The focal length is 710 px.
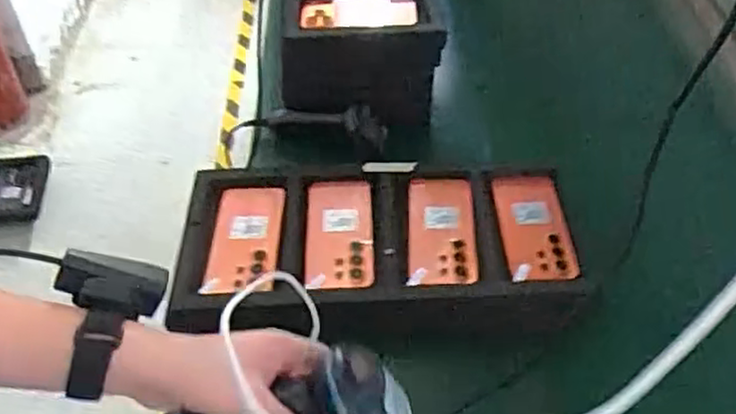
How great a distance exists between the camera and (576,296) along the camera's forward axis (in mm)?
764

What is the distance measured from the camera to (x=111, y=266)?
1.620 ft

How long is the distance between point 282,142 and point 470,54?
13.72 inches

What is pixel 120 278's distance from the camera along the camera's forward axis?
49.1 centimetres

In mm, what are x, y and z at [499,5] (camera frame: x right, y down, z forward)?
(210, -320, 1118)

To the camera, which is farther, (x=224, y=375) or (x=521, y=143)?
(x=521, y=143)

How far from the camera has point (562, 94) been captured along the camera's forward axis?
1.22 meters

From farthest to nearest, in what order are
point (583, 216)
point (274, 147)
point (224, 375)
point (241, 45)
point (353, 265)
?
point (241, 45)
point (583, 216)
point (274, 147)
point (353, 265)
point (224, 375)

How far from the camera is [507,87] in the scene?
1.23 meters

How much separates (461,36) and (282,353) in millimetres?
787

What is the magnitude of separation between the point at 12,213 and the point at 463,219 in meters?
1.35

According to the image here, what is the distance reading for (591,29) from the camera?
1136 millimetres

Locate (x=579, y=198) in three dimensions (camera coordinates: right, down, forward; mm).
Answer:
(393, -17, 1300)

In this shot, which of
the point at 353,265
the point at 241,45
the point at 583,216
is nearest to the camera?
the point at 353,265

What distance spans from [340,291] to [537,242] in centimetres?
24.2

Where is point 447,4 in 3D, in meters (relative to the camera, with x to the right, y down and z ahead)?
(0.127, -0.321, 1.116)

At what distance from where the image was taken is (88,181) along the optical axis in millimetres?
2062

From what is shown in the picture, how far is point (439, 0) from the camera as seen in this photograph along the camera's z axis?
1115 millimetres

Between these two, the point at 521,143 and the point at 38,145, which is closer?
the point at 521,143

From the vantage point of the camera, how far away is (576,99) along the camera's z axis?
122.4cm

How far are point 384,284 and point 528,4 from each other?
1.872 ft

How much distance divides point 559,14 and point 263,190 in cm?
56.7
